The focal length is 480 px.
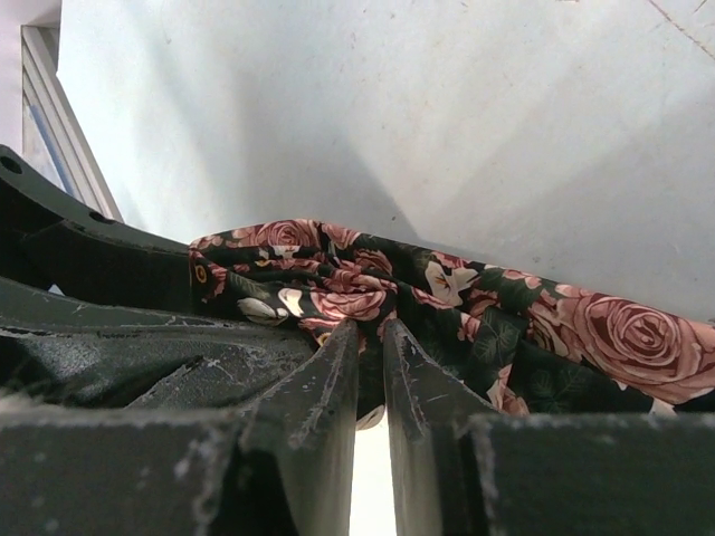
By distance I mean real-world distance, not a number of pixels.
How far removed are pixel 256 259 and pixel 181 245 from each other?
0.113 ft

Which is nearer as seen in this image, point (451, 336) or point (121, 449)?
point (121, 449)

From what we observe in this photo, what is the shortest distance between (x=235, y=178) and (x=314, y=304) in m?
0.097

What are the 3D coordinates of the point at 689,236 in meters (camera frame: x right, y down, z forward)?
(0.068, -0.007, 0.096)

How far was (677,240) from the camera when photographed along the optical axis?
0.321ft

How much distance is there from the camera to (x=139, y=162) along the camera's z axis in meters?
0.295

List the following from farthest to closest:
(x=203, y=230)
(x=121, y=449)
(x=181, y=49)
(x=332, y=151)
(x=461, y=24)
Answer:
(x=203, y=230) → (x=181, y=49) → (x=332, y=151) → (x=461, y=24) → (x=121, y=449)

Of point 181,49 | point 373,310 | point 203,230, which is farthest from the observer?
point 203,230

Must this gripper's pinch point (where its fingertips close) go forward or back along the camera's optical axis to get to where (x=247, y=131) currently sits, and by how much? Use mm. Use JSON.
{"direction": "forward", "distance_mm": 54}

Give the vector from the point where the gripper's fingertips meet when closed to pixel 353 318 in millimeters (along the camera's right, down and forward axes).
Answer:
(-5, -3, -5)

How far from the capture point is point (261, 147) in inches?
7.80

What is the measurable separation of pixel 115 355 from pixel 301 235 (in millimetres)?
68

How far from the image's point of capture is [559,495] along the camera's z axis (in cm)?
3.4

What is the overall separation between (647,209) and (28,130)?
1.740 ft

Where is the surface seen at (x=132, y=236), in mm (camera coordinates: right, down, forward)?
(-84, -12, 182)

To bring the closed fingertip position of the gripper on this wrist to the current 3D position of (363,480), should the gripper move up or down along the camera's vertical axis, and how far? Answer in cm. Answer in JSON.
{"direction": "down", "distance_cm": 7.3}

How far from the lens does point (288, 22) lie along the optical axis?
16.9 centimetres

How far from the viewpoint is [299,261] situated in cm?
16.6

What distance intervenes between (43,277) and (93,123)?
8.01 inches

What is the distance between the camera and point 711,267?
95 millimetres

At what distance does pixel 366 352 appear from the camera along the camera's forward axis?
0.483 feet

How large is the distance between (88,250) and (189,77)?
10.0cm

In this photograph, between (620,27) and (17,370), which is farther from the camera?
(17,370)

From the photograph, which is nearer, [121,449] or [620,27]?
[121,449]

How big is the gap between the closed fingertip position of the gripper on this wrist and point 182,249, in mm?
82

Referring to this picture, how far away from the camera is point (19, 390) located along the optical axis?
12.8 cm

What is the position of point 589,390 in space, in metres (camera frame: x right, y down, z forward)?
(0.054, 0.029, 0.110)
